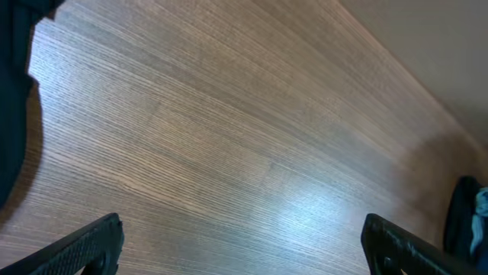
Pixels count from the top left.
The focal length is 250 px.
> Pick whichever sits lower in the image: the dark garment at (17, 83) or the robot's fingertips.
The robot's fingertips
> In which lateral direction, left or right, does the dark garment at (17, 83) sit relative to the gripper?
Left
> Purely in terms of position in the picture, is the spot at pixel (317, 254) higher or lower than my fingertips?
Lower
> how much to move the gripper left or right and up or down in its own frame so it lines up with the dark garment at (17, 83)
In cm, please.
19.3 centimeters to the left, 2.2 centimeters up
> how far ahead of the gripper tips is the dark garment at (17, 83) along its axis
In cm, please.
13.7 centimeters
